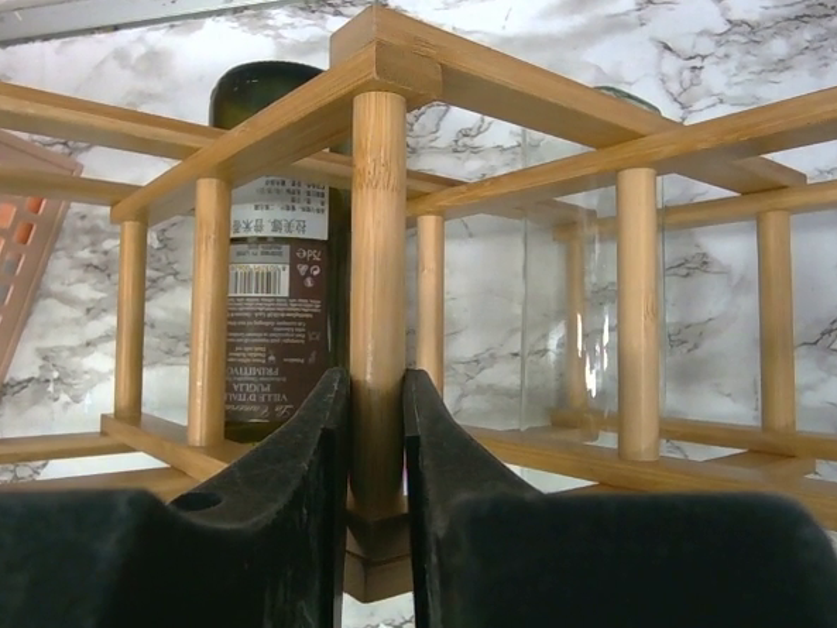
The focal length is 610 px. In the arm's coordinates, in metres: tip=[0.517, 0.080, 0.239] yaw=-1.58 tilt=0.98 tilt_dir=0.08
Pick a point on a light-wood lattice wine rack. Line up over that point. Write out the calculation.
Light-wood lattice wine rack: at (402, 65)
Where the gripper would land: (382, 380)
Gap right in the picture: about 0.008 m
Gap up in the picture: about 0.071 m
Picture right, in the arm's axes = (cos(yaw), sin(yaw)) = (cos(-1.58), sin(-1.58)) = (-0.009, -1.000)
Picture up, in the arm's axes = (-sin(yaw), cos(yaw)) = (1.000, -0.009)
Move = gap right * picture right + gap up * picture up = 0.008 * (-0.009, -1.000) + 0.071 * (1.000, -0.009) = (0.071, -0.009) m
Target = tip + move = (0.517, 0.080) + (0.071, -0.009) = (0.588, 0.071) m
Distance to move = sqrt(0.071^2 + (-0.009)^2) = 0.072 m
Already lined up (within 0.02 m)? 0.072 >= 0.02, so no
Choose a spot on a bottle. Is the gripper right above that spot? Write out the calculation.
Bottle: at (290, 213)
Where the gripper would land: (382, 380)
Gap right in the picture: about -0.061 m
Gap up in the picture: about 0.070 m
Picture right, in the arm's axes = (cos(yaw), sin(yaw)) = (cos(-1.58), sin(-1.58)) = (-0.009, -1.000)
Picture up, in the arm's axes = (-sin(yaw), cos(yaw)) = (1.000, -0.009)
Move = gap right * picture right + gap up * picture up = -0.061 * (-0.009, -1.000) + 0.070 * (1.000, -0.009) = (0.071, 0.060) m
Target = tip + move = (0.517, 0.080) + (0.071, 0.060) = (0.588, 0.140) m
Distance to move = sqrt(0.071^2 + 0.060^2) = 0.093 m
Lined up (within 0.02 m)? 0.093 >= 0.02, so no
